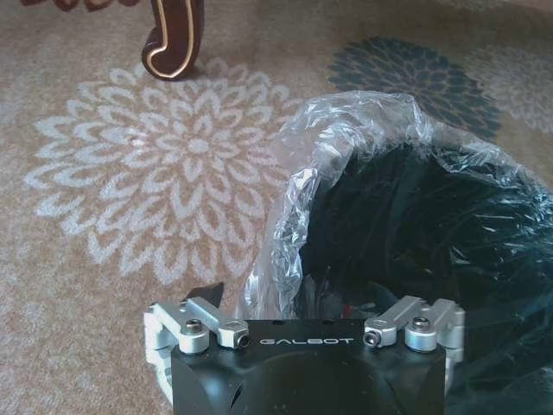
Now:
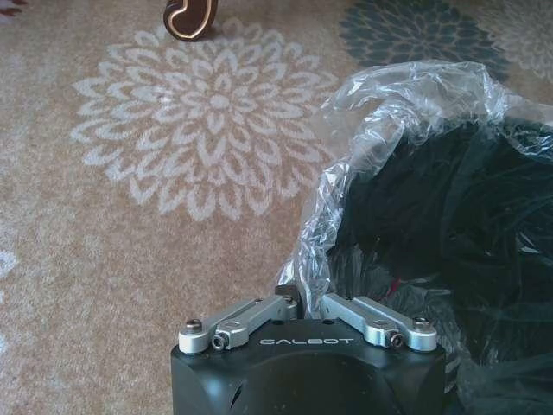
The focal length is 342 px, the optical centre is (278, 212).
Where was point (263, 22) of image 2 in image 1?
[249, 64]
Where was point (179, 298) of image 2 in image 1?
[135, 383]
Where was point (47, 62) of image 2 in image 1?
[7, 99]
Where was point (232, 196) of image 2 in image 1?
[207, 254]
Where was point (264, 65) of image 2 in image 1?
[249, 107]
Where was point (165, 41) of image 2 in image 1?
[143, 80]
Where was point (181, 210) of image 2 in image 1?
[146, 271]
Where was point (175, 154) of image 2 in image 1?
[145, 204]
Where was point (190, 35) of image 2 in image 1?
[170, 75]
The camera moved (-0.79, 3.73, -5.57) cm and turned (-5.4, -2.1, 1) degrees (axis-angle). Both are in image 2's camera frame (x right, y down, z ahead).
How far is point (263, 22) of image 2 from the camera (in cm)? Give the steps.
Match in image 1: (249, 64)
Lens distortion: small
Corrected for the turn = (249, 64) rotated by (5.4, 2.1, -1) degrees = (258, 25)
Shift in x = 258 - 263 = -5 px, too small to triangulate
Estimated depth: about 68.4 cm
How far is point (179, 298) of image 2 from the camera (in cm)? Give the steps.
Match in image 1: (135, 383)
Lens distortion: small
Corrected for the turn = (135, 383) rotated by (5.4, 2.1, -1) degrees = (158, 345)
Shift in y = 345 - 298 = 47 px
Pixels from centre = 345 - 212 = 133 px
Depth = (focal length * move down - pixels from centre * move ahead) / shift = (342 * 3.73 - 133 * (-5.57)) / 47 = (1275.66 - (-740.81)) / 47 = 2016.47 / 47 = 42.9 cm
